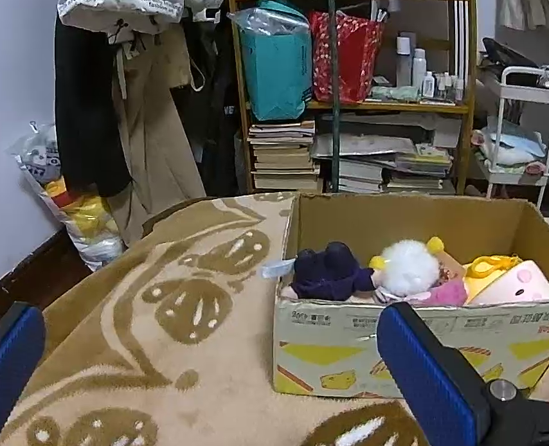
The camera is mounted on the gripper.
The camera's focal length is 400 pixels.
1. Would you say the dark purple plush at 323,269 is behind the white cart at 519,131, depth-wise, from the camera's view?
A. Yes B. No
B
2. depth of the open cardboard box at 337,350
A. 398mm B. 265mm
B
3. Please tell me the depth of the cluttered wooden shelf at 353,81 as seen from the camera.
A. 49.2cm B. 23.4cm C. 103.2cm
C
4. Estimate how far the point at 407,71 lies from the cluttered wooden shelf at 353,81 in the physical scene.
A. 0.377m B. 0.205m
B
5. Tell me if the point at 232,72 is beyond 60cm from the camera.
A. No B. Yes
B
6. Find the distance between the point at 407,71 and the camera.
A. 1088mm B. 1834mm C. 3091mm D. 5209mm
A
